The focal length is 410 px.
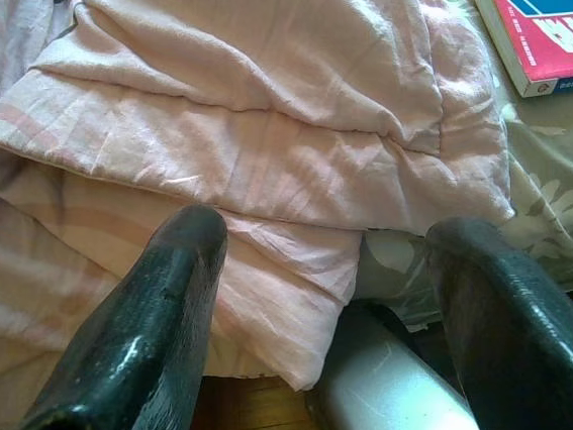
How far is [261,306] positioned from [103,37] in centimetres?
16.5

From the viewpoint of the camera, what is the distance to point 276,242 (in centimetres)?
21.0

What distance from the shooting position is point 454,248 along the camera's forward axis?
8.4 cm

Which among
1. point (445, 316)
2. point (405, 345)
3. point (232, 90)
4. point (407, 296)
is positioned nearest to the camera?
point (445, 316)

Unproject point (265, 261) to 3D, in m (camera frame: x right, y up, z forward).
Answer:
(-0.011, -0.024, 0.211)

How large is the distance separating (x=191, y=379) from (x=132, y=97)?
176 mm

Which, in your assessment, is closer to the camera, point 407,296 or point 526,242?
point 526,242

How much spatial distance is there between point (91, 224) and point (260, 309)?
0.099 m

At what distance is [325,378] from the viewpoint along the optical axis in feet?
0.734

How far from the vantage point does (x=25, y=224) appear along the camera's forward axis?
21.0cm

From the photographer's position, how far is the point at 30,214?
0.210 m

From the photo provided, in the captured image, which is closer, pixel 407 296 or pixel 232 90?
pixel 232 90

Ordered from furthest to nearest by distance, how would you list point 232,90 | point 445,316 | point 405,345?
point 405,345, point 232,90, point 445,316

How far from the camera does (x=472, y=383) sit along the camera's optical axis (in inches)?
3.09

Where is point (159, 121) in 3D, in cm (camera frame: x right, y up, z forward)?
(-6.6, 4.8, 21.0)

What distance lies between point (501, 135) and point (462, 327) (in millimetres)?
169

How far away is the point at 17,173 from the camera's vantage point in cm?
21.0

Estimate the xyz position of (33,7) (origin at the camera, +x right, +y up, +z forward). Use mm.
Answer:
(-163, 134, 262)

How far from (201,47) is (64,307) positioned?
6.03 inches

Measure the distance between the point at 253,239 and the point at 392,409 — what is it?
11.1 cm

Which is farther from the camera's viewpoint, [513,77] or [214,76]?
[513,77]

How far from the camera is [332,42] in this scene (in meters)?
0.201

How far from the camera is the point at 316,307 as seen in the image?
8.21 inches
